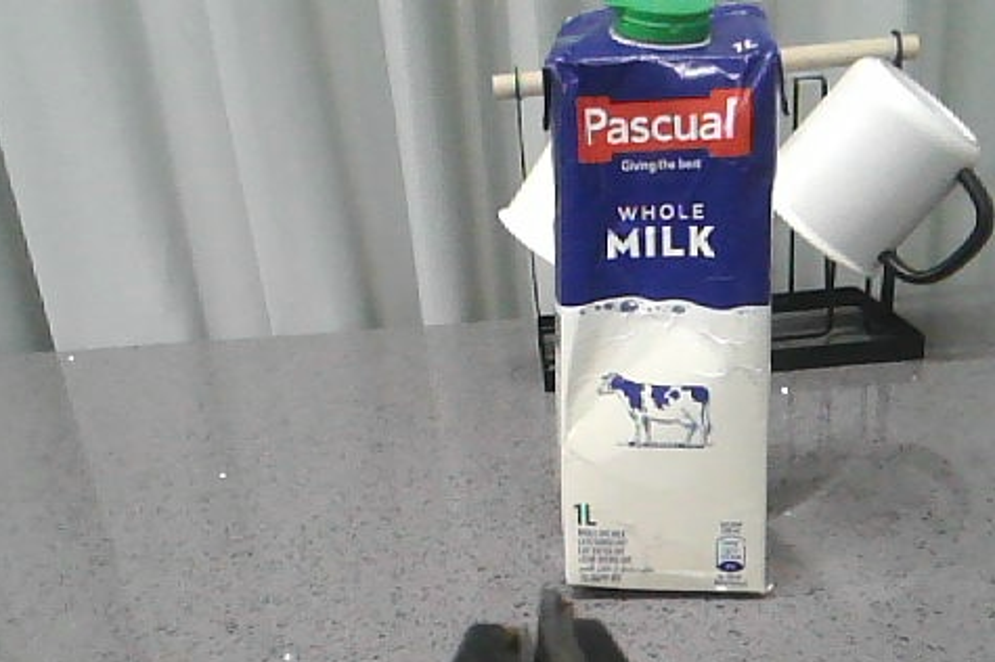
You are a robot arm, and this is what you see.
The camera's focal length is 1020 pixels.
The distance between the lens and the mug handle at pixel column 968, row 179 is 54 centimetres.
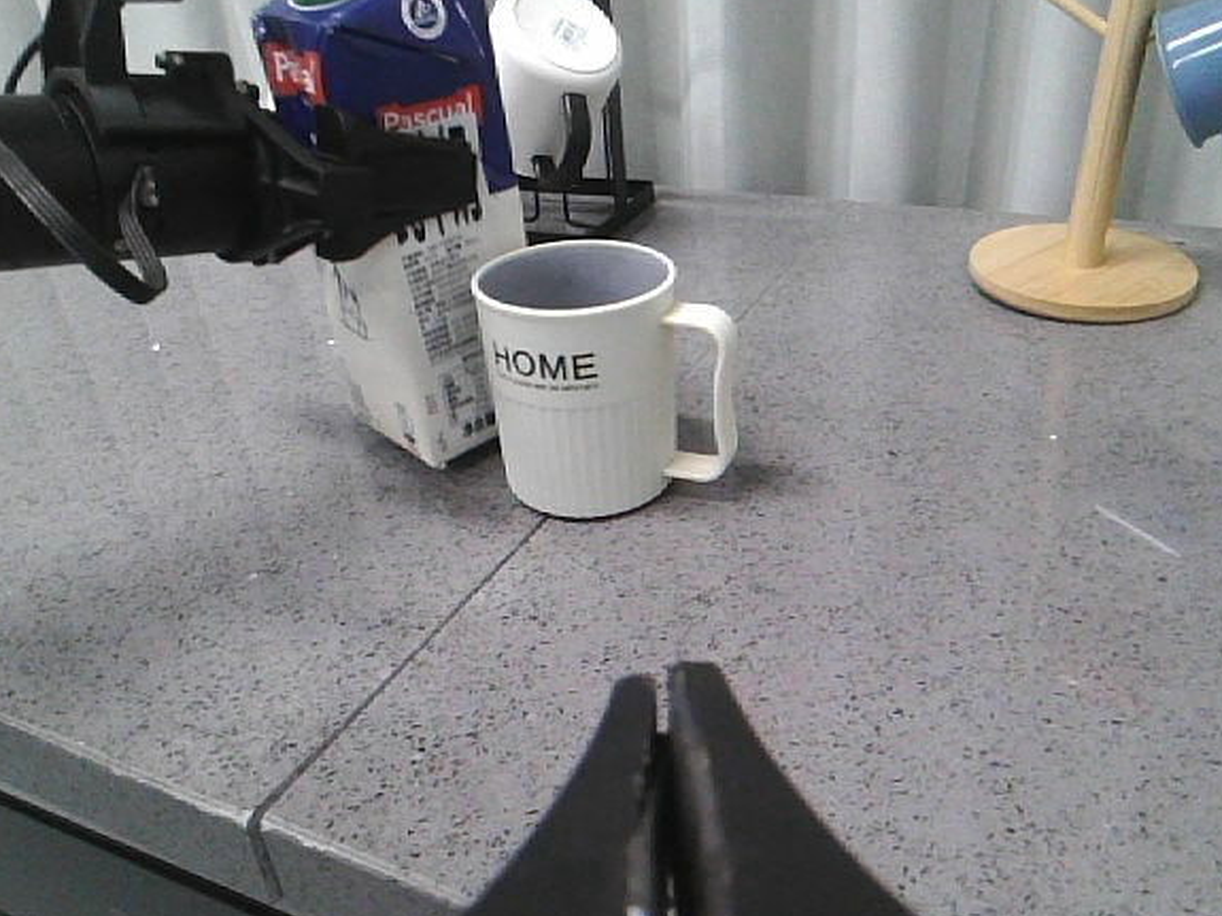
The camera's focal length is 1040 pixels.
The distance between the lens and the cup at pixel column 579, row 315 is 39 centimetres.
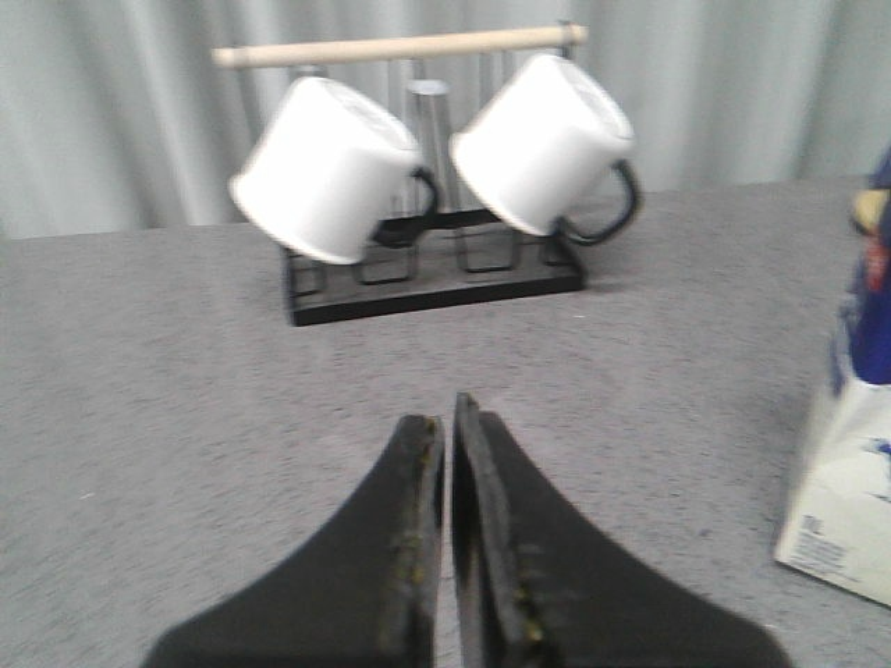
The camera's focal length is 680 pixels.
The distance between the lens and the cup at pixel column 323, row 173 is 40 centimetres.
